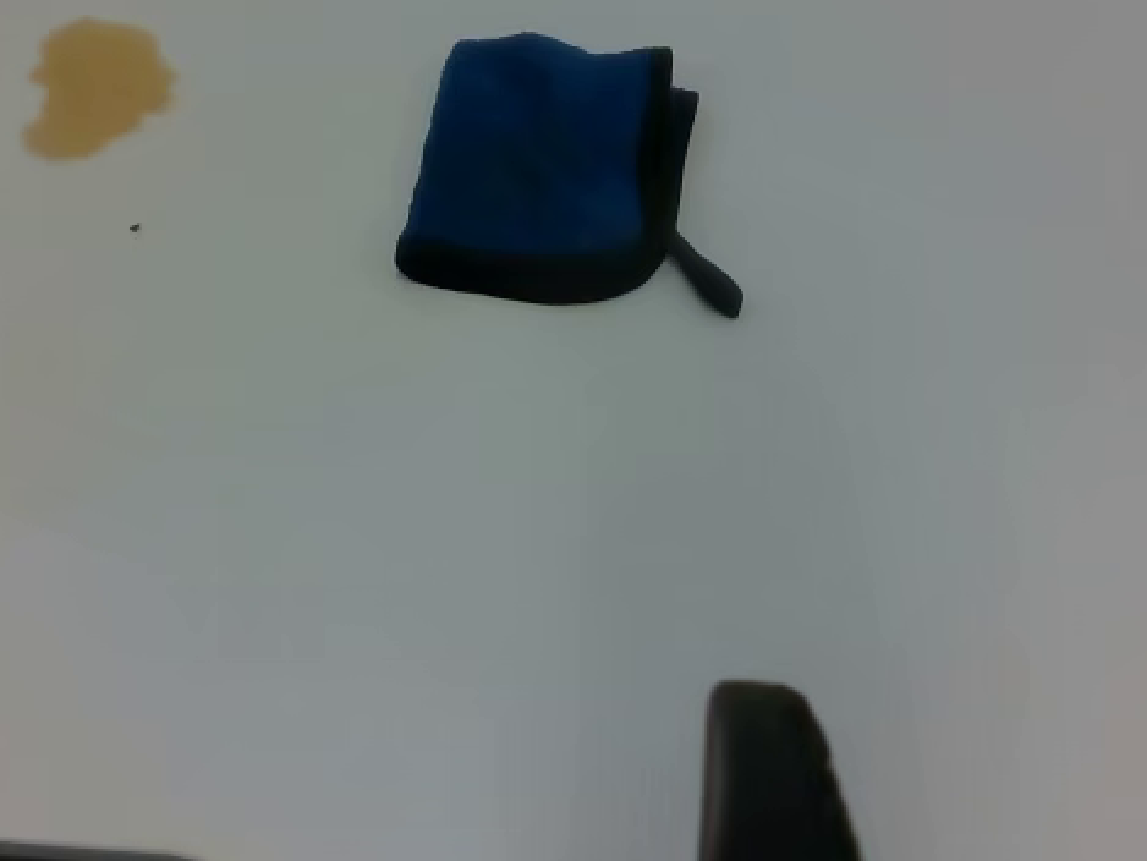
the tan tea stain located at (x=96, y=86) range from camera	63.8cm
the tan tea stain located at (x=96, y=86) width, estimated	6.1cm
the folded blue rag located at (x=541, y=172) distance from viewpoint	58.5cm
